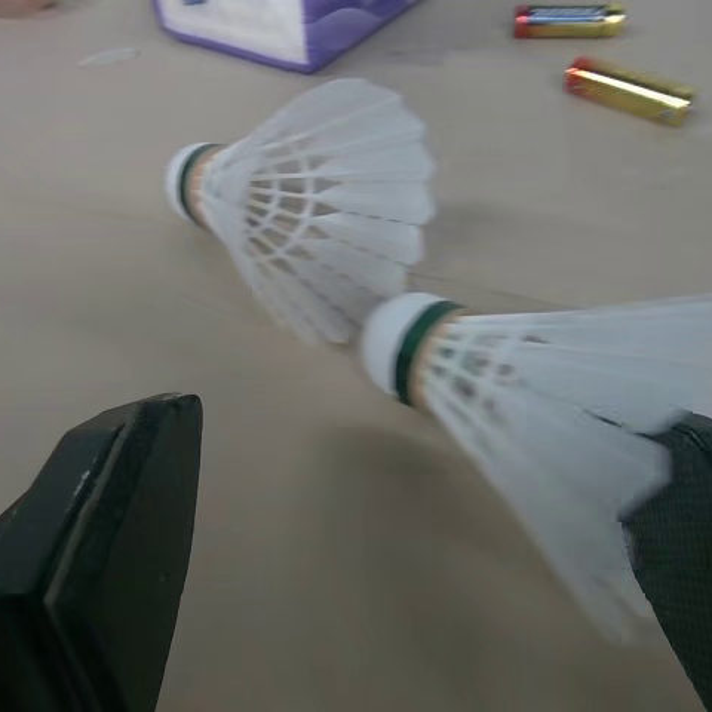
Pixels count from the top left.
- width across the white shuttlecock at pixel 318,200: 6.1 cm
